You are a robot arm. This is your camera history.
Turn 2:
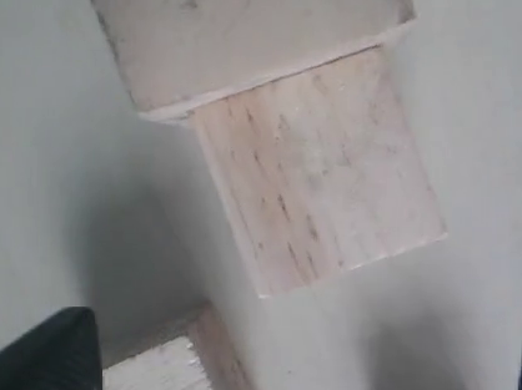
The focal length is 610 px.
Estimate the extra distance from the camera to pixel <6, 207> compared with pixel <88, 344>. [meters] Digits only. 0.139
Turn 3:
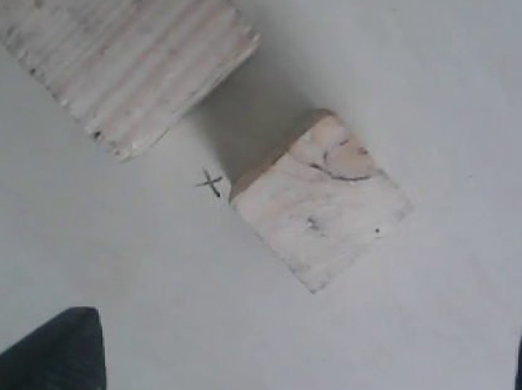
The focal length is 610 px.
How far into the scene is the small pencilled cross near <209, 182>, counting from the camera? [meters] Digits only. 0.212
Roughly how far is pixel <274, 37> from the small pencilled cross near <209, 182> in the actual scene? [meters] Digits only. 0.053
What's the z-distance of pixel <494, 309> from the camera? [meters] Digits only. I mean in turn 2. 0.232
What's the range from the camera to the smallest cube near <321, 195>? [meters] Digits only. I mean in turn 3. 0.175
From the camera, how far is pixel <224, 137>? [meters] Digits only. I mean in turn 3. 0.209
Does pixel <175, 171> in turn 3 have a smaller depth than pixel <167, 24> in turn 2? no
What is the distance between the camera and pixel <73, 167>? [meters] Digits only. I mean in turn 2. 0.244
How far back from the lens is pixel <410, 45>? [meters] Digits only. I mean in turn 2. 0.230
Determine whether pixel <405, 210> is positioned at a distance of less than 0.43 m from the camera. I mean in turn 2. yes
